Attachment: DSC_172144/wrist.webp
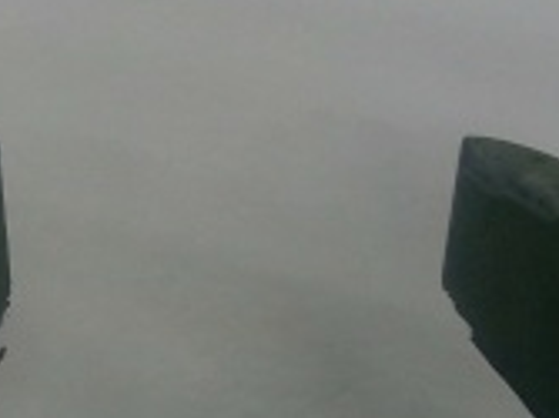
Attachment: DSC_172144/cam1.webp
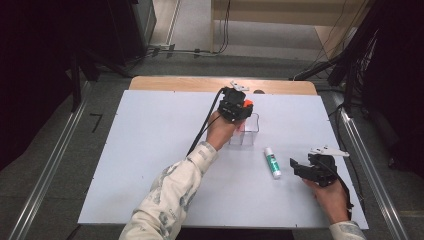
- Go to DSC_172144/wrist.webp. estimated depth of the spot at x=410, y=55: 15.7 cm.
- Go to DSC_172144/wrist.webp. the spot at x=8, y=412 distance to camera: 11.7 cm.
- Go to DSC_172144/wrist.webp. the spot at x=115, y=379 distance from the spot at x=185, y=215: 3.3 cm.
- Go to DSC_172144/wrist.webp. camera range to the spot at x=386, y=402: 12.6 cm.
